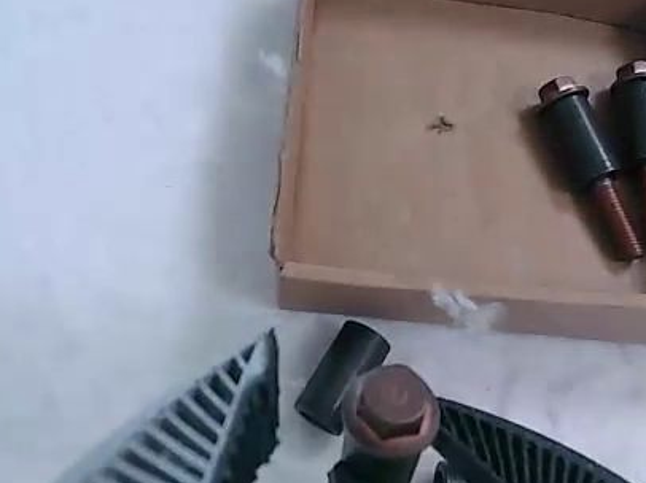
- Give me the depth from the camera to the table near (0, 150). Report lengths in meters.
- Its depth is about 0.277 meters.
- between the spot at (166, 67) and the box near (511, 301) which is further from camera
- The spot at (166, 67), it's more distant.
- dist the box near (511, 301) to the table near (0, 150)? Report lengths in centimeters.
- It's about 19.8 centimeters.
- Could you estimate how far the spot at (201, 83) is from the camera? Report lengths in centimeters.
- Looks like 29.8 centimeters.
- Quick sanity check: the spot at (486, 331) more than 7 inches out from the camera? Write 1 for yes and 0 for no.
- 1
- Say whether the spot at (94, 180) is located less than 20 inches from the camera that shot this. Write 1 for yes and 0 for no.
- 1
